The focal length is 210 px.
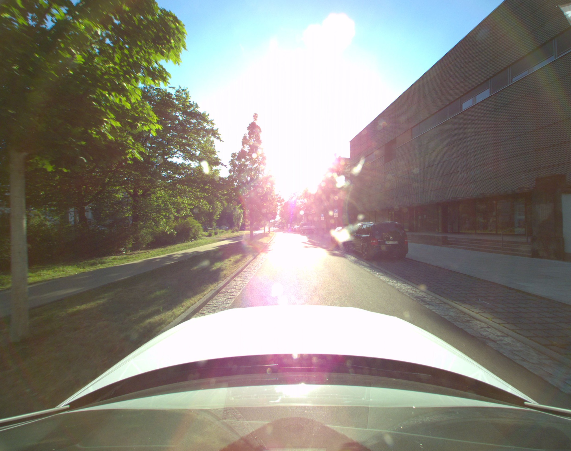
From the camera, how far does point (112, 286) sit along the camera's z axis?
5981mm

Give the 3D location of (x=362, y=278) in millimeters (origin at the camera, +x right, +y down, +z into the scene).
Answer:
(2289, 1671, 6689)

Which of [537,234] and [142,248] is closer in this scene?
[537,234]

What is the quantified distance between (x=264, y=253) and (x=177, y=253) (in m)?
5.19

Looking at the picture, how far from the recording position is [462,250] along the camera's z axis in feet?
37.2

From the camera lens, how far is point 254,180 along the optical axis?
20.0 m

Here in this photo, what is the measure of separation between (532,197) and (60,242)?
736 inches

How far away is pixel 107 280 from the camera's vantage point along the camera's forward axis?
6.56 m

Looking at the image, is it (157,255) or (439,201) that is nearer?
(157,255)

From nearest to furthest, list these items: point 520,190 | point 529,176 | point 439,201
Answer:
point 520,190 → point 529,176 → point 439,201

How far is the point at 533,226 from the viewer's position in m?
8.33

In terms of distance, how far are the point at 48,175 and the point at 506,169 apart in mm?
20017

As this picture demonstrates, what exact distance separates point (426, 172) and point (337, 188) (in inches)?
684

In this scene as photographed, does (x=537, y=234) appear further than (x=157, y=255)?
No

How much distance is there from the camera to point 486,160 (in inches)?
578

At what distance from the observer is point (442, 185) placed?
59.5 feet

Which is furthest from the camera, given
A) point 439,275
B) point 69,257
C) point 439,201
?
point 439,201

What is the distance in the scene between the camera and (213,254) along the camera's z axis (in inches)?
488

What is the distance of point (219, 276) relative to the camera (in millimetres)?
6988

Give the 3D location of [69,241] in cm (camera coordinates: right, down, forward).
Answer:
(-911, 72, 887)

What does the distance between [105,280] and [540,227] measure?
15.3 m

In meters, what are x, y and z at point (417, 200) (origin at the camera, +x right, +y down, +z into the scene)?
(12.51, -2.30, 20.82)

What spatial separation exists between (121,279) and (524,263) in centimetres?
1363
